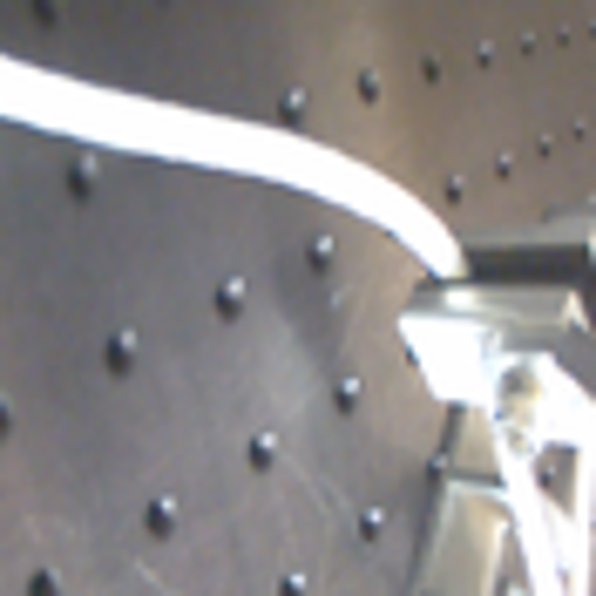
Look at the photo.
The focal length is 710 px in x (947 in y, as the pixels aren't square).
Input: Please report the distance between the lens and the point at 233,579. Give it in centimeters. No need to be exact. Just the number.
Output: 14
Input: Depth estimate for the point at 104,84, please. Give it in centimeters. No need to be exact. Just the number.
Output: 12
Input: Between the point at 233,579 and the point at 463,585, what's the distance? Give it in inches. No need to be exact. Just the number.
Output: 2
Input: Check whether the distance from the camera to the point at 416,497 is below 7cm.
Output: Nope.
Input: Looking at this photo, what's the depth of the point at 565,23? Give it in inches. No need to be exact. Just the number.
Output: 9
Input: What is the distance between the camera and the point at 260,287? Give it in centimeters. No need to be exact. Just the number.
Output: 14
